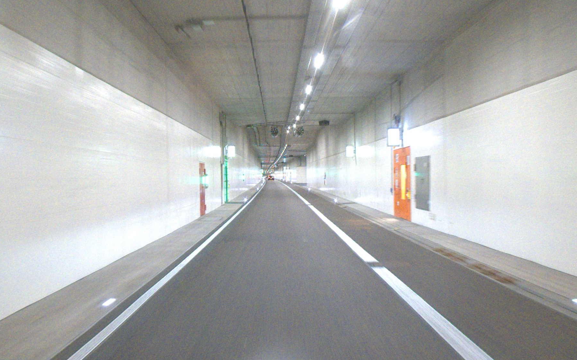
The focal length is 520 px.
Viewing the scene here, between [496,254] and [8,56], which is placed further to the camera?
[496,254]

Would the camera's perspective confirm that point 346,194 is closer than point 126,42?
No

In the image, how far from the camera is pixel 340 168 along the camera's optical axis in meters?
37.6

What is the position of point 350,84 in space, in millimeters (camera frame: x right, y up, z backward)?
(2498, 3653, -20843)

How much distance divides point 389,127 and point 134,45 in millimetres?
12618

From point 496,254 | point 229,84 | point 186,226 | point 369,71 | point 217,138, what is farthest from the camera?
point 217,138

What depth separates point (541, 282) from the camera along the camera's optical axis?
754cm

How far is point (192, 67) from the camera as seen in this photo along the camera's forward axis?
16.8 metres

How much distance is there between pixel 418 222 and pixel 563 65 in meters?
9.27

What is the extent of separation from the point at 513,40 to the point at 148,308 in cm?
818

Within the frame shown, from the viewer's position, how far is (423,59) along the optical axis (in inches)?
637

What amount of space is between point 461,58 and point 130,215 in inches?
337

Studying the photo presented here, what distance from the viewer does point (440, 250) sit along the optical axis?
441 inches

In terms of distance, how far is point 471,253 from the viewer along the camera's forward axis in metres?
10.4

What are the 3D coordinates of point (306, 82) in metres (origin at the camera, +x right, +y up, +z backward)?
(0.69, 3.60, -20.12)

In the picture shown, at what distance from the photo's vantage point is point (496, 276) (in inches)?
326

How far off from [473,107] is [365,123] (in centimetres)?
1474

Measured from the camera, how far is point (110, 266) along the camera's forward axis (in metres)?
8.70

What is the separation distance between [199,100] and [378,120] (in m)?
8.35

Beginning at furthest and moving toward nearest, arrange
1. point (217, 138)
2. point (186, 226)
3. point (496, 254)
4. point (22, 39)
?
point (217, 138) > point (186, 226) > point (496, 254) > point (22, 39)

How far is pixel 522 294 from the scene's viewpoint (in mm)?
6961

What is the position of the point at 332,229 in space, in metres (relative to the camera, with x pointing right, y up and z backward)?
(1.30, -1.40, -15.33)
